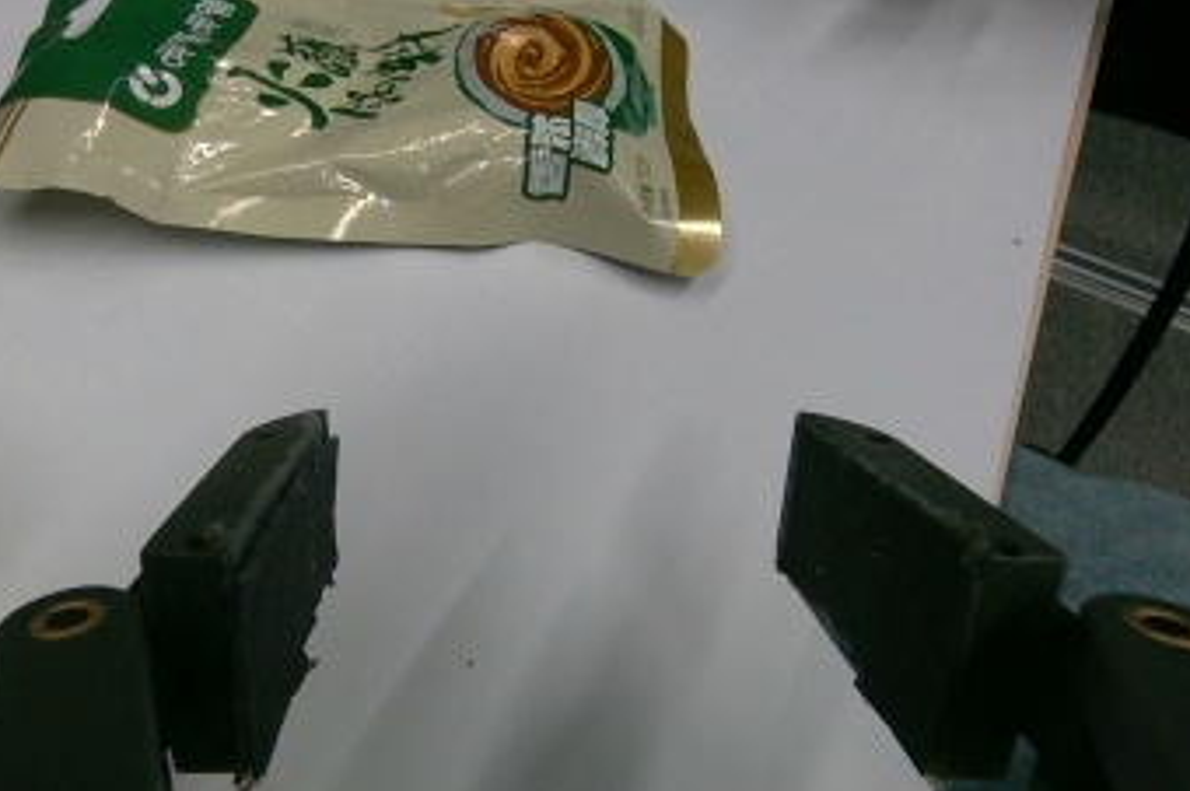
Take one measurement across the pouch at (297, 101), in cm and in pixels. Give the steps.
Actual size: about 17.4 cm
Endpoints: (16, 73), (699, 142)
Size in pixels = sqrt((699 - 16)^2 + (142 - 73)^2) = 686 px
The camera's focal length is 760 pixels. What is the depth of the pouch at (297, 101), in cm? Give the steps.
Depth = focal length * actual size / size in pixels = 760 * 17.4 / 686 = 19.3 cm
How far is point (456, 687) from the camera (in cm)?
13.1
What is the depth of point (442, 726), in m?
0.127
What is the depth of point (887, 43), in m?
0.255
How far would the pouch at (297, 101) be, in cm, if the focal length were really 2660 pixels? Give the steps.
Depth = focal length * actual size / size in pixels = 2660 * 17.4 / 686 = 67.5 cm
